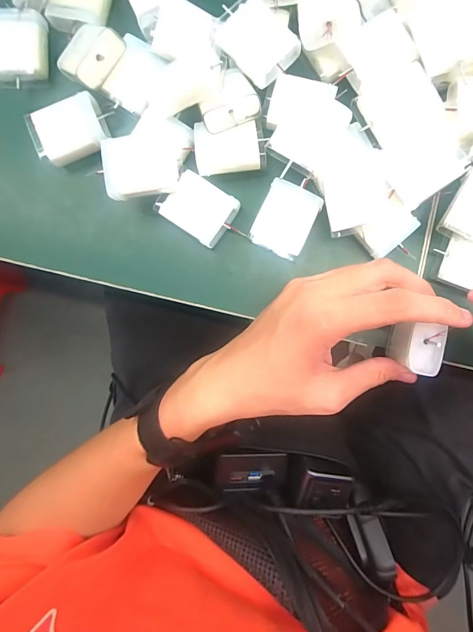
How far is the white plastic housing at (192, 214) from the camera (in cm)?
27.1
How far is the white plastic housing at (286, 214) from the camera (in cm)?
27.2
